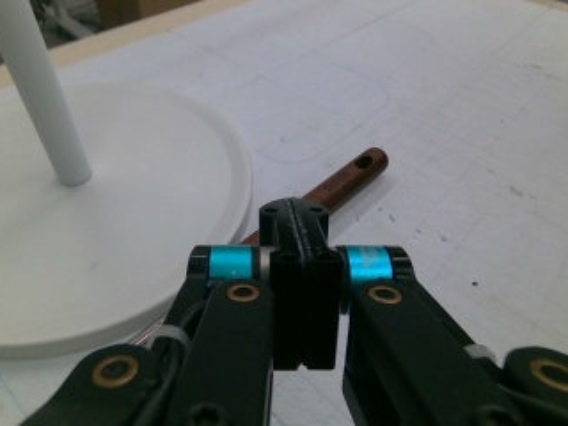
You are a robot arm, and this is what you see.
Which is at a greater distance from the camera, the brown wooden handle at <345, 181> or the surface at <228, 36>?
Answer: Comparing the brown wooden handle at <345, 181> with the surface at <228, 36>, the object at greater depth is the surface at <228, 36>.
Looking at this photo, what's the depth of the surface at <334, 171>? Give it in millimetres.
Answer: Along the camera's viewing axis, the surface at <334, 171> is 260 millimetres out.
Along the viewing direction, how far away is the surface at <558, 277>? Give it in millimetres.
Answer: The surface at <558, 277> has a depth from the camera of 219 millimetres.
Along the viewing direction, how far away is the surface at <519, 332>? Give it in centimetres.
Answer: The camera sees the surface at <519, 332> at a depth of 19.4 centimetres.
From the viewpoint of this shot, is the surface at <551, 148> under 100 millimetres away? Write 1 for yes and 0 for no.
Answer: 0
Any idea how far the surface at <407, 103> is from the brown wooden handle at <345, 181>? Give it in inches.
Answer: A straight line from the surface at <407, 103> to the brown wooden handle at <345, 181> would be 5.3 inches long.
